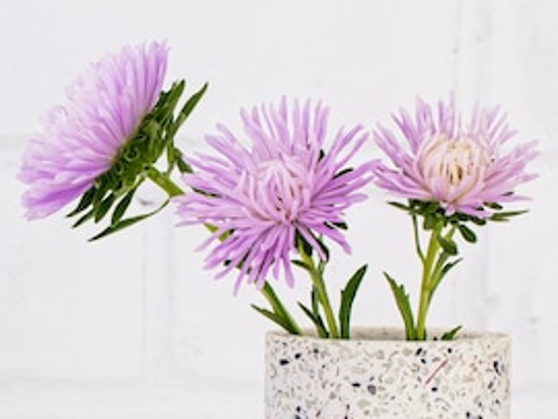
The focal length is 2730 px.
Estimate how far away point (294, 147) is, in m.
0.915
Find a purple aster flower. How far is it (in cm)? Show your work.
Position in the image: (273, 190)
Opposite edges: (205, 265), (356, 126)
Size in pixels = √((356 − 205)² + (265 − 126)²) = 205 px
Real size ≈ 6.9 cm
Distance from the camera = focal length × real size ÷ size in pixels = 2730 × 6.9 ÷ 205 = 91.9 cm
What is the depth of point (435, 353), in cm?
93.0
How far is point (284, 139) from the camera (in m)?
0.916
